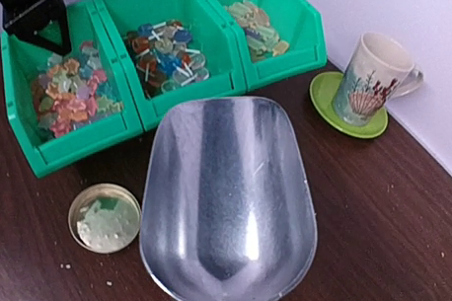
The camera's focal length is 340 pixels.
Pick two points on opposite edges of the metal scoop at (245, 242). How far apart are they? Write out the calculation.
Actual span ≈ 5.4 cm
Endpoints: (140, 242), (316, 242)
Span in pixels = 316 - 140 = 176 px
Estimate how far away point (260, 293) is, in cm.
9.7
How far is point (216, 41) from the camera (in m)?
0.361
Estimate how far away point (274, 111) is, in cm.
14.5
